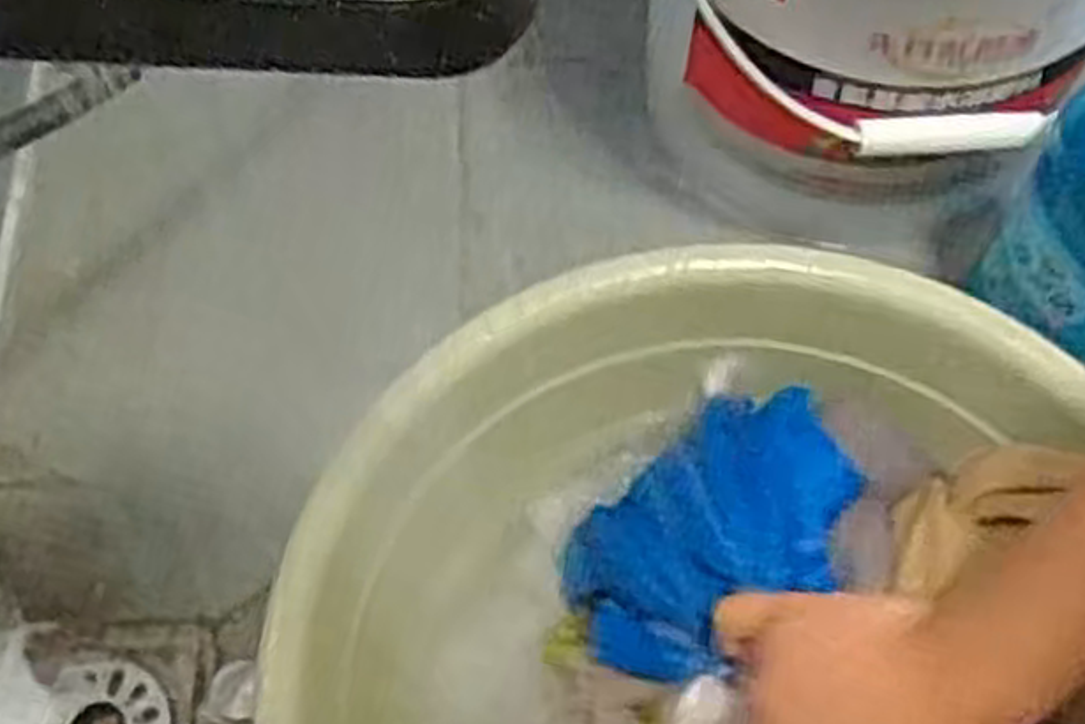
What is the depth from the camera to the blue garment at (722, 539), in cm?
60.2
